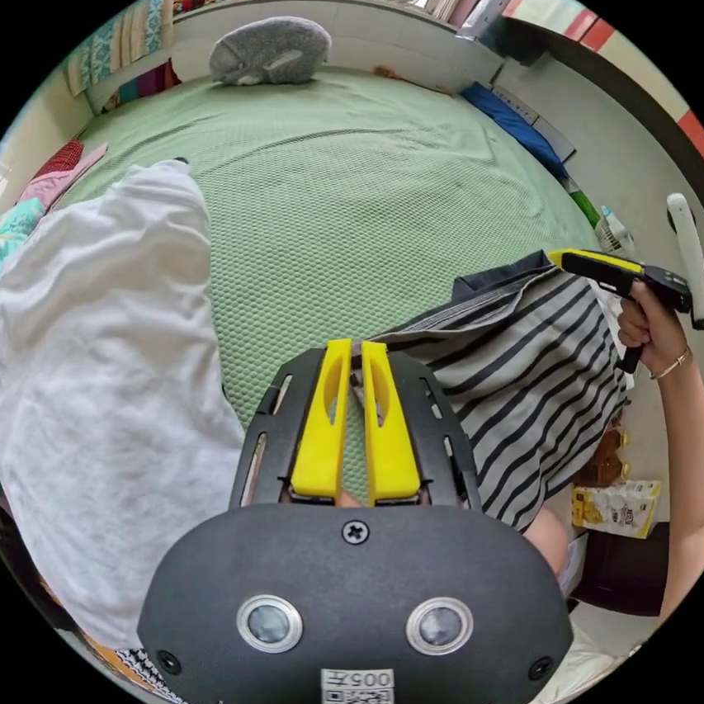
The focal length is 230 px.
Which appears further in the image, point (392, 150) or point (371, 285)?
point (392, 150)

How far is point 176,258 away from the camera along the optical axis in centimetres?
10.7

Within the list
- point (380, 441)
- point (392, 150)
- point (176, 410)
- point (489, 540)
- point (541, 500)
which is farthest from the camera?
point (392, 150)

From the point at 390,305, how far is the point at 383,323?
1.00 inches

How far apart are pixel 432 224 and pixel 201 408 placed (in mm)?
362

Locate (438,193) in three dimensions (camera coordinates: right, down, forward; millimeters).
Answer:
(148, -276, 332)

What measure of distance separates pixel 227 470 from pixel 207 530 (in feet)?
0.34

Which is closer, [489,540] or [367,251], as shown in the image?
[489,540]

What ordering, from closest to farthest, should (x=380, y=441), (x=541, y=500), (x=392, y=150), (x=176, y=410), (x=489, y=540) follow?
(x=489, y=540)
(x=380, y=441)
(x=176, y=410)
(x=541, y=500)
(x=392, y=150)

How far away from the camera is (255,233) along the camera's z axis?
0.25 metres

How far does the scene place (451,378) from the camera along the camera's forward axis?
0.782 ft

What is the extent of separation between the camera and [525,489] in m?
0.23

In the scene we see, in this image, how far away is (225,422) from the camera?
5.21 inches

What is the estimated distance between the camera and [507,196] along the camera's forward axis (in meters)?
0.39

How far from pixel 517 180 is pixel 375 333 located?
660mm

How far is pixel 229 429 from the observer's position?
133mm

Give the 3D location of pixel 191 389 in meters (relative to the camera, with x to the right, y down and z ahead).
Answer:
(-0.097, 0.022, 0.120)

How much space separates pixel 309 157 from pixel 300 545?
0.45 m

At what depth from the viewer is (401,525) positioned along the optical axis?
0.05 metres

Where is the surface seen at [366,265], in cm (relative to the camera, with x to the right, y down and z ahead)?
(1.6, -10.4, 26.8)

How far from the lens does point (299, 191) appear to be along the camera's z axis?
0.28m

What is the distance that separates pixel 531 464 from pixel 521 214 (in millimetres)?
501
